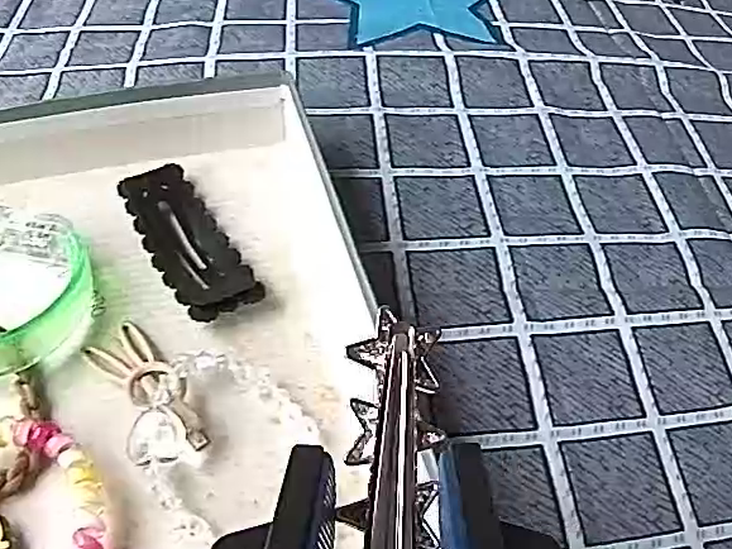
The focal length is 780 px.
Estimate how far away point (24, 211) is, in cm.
28.7
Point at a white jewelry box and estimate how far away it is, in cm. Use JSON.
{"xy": [51, 127], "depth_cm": 29.0}
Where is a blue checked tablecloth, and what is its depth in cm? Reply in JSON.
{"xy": [632, 161], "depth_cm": 34.2}
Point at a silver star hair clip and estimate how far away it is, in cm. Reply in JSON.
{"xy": [392, 490], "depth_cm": 12.1}
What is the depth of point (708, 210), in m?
0.323
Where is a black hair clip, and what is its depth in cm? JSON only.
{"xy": [191, 240], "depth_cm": 27.3}
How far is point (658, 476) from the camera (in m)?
0.234
